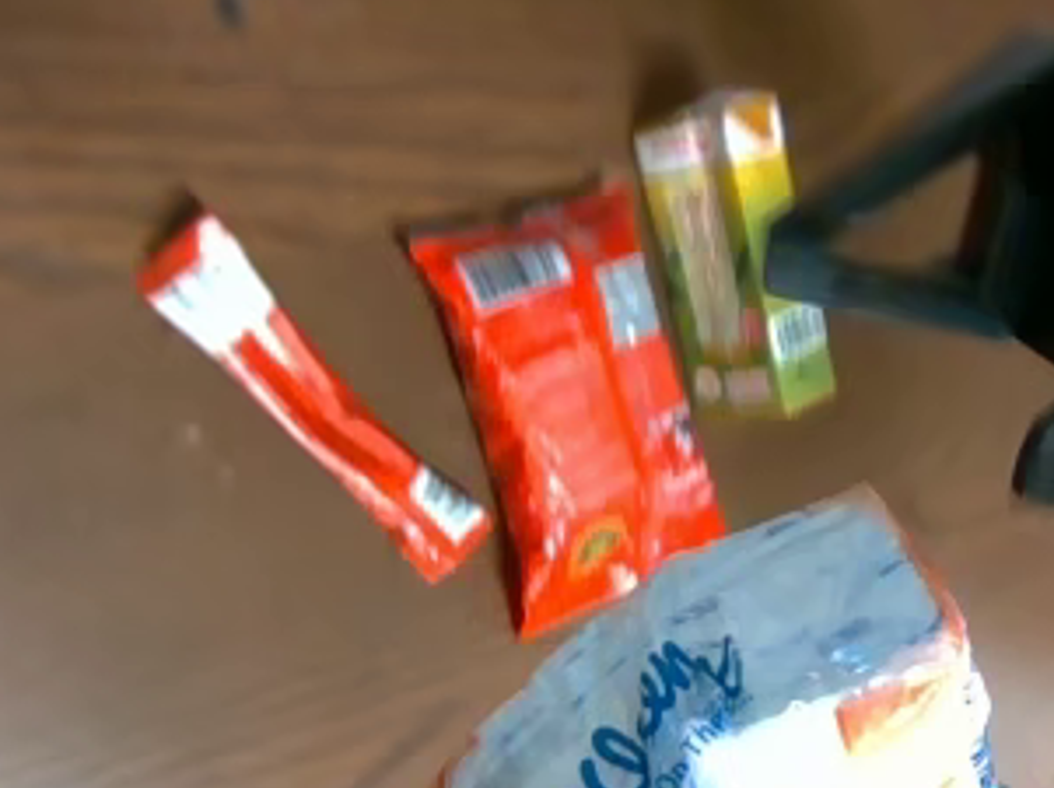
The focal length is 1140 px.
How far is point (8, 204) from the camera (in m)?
0.330
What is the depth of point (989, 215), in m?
0.244
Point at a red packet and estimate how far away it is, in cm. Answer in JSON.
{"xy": [208, 295], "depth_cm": 35.8}
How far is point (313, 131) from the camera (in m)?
0.396
